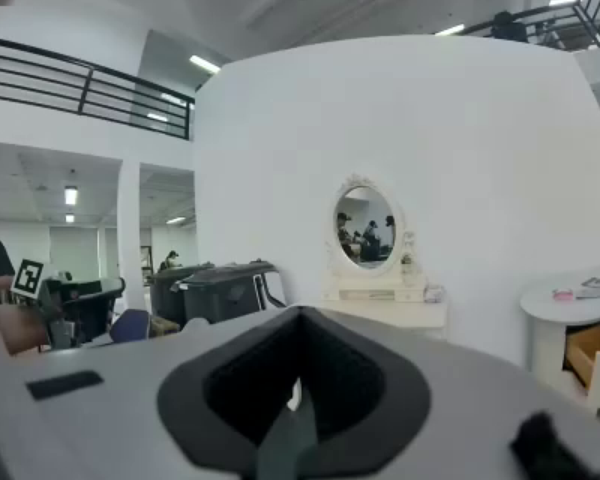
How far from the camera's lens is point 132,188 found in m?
2.313

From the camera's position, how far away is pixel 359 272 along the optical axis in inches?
62.11

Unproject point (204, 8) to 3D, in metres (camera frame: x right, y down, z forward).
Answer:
(-1.811, -4.153, 2.654)

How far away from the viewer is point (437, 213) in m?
1.272

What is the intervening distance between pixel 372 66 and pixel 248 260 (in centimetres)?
211.3

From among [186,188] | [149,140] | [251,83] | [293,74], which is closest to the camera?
[293,74]

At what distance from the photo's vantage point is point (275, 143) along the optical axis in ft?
6.535

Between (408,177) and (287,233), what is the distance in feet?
3.601

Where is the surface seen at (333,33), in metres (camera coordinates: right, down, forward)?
(0.751, -4.442, 3.663)

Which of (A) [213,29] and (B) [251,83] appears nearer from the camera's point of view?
(B) [251,83]

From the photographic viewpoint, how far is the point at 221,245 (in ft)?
8.627

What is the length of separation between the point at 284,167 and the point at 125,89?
8.659 ft

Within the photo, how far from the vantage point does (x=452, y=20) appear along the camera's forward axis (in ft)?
9.183

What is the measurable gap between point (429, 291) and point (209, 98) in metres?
3.403

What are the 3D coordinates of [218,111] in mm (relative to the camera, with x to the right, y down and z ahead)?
(-1085, -1641, 2552)

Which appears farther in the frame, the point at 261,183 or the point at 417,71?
the point at 261,183

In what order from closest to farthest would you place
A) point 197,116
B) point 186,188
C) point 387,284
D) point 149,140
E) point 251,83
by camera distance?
point 387,284, point 251,83, point 149,140, point 197,116, point 186,188

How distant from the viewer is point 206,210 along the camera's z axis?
2805 millimetres

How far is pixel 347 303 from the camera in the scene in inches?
58.80

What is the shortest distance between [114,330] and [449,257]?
95.96 inches

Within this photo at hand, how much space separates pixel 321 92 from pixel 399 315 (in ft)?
5.735

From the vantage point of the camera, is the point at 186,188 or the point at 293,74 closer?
the point at 293,74

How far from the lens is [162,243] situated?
20.405ft
